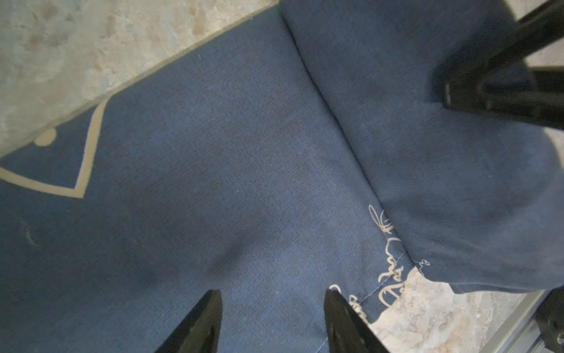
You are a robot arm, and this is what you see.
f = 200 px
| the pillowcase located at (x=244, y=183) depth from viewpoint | 5.3 inches |
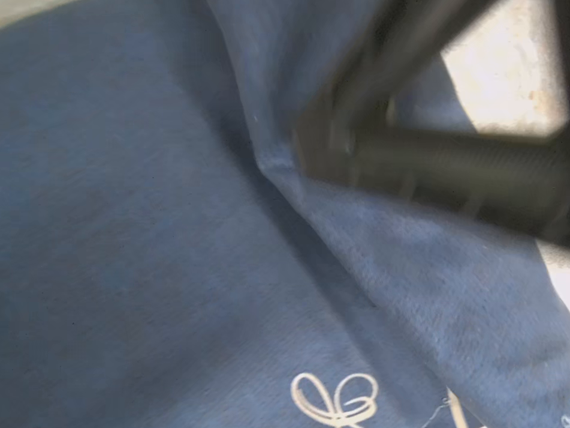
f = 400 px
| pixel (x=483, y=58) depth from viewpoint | 8.1 inches |
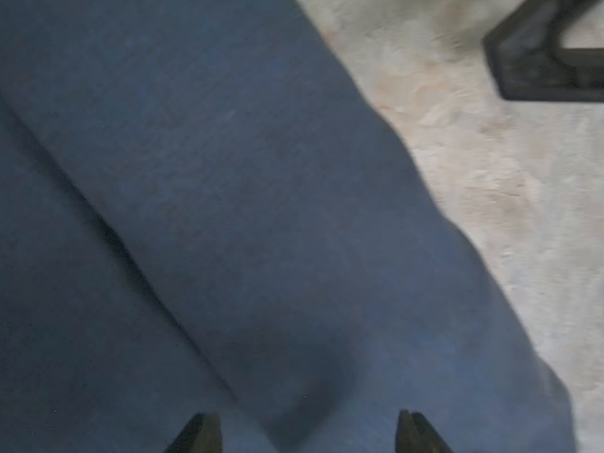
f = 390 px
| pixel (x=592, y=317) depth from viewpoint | 6.8 inches |
